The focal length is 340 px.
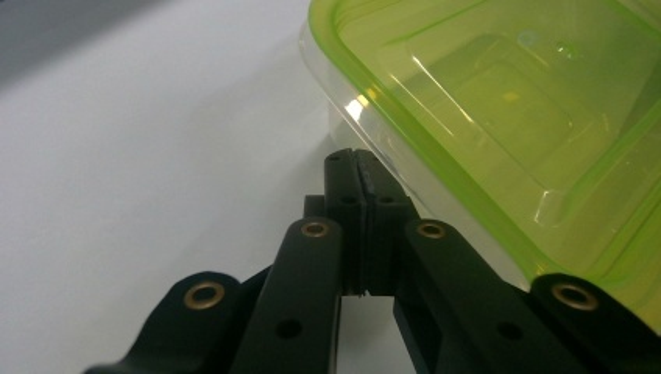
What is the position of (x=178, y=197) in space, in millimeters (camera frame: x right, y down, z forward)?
(-56, 4, 125)

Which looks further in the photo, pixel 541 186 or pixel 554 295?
pixel 541 186

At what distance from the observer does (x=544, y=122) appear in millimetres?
166

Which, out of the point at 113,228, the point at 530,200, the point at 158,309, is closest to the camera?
the point at 158,309

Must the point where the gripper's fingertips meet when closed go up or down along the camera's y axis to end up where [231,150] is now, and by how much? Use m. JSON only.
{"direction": "up", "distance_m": 0.021}

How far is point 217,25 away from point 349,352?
15.3 cm

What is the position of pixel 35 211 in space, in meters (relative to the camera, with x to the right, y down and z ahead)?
(-0.101, 0.009, 0.115)

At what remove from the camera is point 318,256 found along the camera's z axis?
70 mm

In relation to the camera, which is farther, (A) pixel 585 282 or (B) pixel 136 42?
(B) pixel 136 42

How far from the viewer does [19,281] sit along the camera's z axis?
0.106m

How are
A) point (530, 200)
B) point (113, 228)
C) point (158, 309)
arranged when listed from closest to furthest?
point (158, 309) < point (113, 228) < point (530, 200)

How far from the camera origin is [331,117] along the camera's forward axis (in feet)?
0.481

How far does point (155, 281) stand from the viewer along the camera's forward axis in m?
0.112

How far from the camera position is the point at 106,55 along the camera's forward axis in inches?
5.73

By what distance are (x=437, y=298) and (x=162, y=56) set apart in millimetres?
150

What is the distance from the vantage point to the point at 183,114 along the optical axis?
5.47 inches

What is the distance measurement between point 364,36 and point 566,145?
11.2 cm

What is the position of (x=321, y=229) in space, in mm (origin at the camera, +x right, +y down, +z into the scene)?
(-2, 10, 80)

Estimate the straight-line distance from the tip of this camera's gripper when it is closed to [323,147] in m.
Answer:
0.039

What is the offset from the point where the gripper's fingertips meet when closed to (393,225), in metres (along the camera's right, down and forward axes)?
(0.005, 0.003, -0.029)

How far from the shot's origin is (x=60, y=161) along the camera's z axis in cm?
12.4

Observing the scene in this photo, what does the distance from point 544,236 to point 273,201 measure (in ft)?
0.354

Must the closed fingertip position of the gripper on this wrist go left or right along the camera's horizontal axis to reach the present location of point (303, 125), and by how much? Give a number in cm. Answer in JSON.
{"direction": "left", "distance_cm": 2.2}

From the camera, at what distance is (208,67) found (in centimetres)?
15.0

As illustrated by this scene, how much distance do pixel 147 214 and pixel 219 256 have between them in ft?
0.100

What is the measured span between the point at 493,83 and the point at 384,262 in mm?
131

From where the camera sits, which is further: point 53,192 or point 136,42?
point 136,42
